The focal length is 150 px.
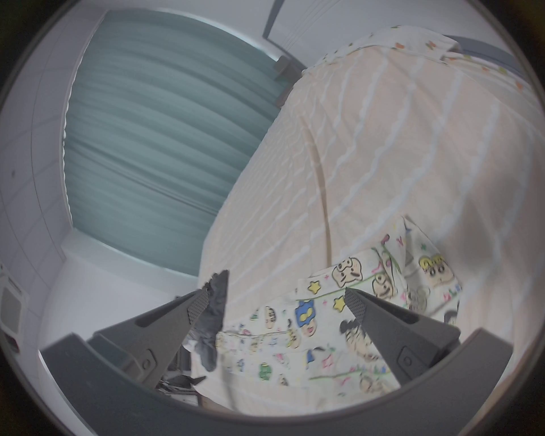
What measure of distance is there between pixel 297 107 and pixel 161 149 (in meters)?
1.463

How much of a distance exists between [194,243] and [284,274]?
2091 millimetres

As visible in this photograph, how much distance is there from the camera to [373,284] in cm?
14.6

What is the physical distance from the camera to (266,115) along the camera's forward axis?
1.280 meters

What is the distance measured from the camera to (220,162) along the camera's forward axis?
1.466 meters

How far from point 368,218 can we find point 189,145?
5.345ft

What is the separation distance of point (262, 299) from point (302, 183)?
341 mm

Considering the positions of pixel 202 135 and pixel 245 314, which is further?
pixel 202 135

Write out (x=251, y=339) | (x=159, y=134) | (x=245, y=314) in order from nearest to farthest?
(x=251, y=339) → (x=245, y=314) → (x=159, y=134)

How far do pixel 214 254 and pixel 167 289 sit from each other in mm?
1957

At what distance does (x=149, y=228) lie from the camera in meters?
1.707

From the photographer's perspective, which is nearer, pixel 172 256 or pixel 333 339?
pixel 333 339

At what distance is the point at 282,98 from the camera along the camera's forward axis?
1085 mm

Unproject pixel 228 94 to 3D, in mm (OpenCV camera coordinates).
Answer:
(-400, -1133, 1075)

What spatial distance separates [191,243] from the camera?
2019 millimetres

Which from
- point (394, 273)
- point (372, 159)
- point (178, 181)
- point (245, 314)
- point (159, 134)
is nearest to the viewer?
point (394, 273)

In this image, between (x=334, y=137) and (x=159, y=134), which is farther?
(x=159, y=134)

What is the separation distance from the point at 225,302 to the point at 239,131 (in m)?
1.438

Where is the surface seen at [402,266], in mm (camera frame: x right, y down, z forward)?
(143, 53, 124)

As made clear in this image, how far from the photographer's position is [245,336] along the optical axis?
0.332 meters

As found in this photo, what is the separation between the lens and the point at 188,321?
0.065m

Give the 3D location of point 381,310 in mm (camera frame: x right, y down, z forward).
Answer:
(51, 43, 52)

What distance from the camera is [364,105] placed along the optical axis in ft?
0.730
